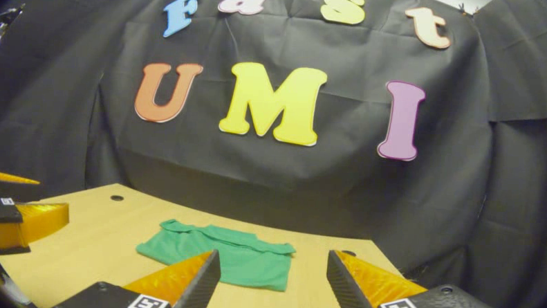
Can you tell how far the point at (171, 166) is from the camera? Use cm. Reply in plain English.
It's roughly 79.1 centimeters from the lens.
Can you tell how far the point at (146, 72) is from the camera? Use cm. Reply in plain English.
It's roughly 83.4 centimeters from the lens.
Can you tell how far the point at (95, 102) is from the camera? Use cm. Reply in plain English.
It's roughly 78.6 centimeters from the lens.
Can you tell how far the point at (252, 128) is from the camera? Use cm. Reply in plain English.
It's roughly 77.0 centimeters from the lens.
